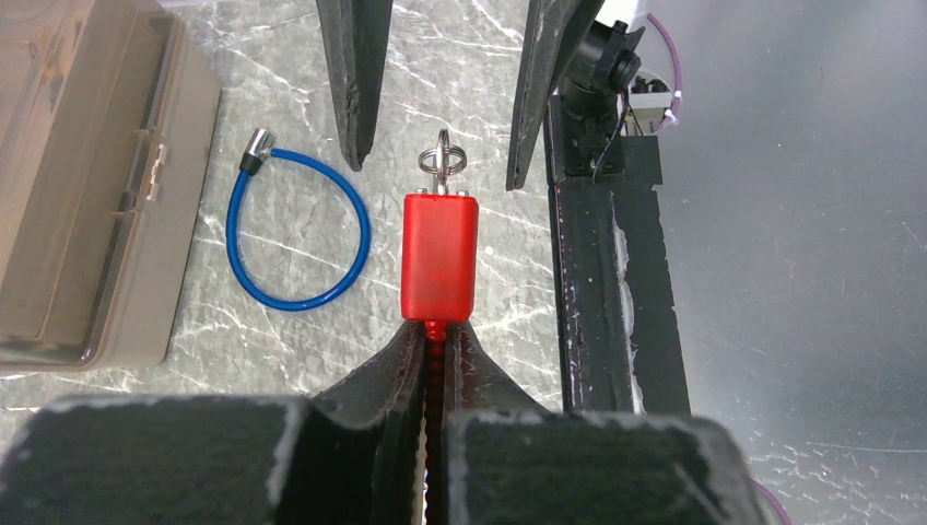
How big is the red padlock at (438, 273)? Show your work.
Physical span: about 3.0 cm
Opposite edges: (436, 320), (442, 195)
Span in the image = sqrt((442 - 436)^2 + (320 - 195)^2) = 125 px
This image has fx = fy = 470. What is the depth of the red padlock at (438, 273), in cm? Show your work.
Distance from the camera = focal length * physical span / span in the image = 470 * 3.0 / 125 = 11.3 cm
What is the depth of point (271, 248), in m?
0.584
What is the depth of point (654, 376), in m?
0.491
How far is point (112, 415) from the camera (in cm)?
3.4
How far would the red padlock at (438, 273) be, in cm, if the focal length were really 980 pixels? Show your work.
Distance from the camera = focal length * physical span / span in the image = 980 * 3.0 / 125 = 23.5 cm
